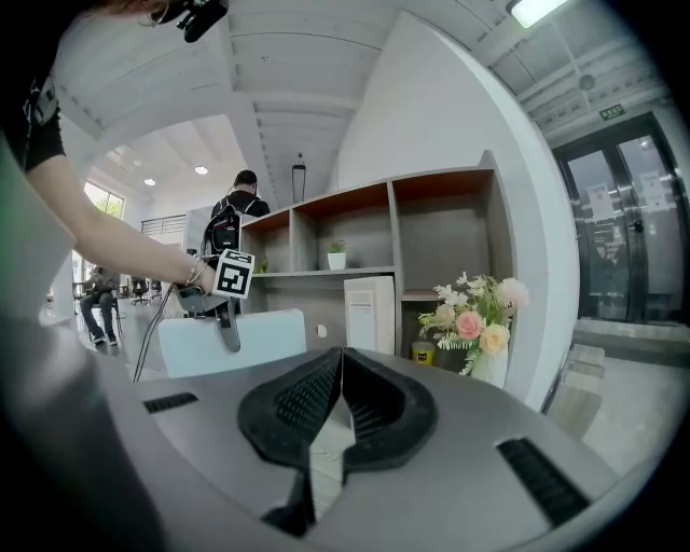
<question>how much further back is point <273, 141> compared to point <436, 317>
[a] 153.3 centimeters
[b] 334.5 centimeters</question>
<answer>[a]</answer>
